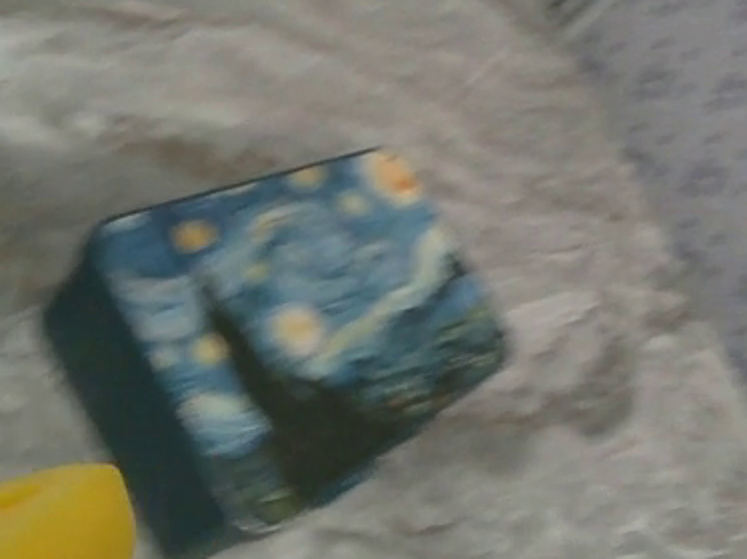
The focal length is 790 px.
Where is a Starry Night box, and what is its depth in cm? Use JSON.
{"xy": [254, 334], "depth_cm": 30.2}
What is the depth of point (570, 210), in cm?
64.0
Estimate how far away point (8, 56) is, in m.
0.38
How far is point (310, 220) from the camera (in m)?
0.35
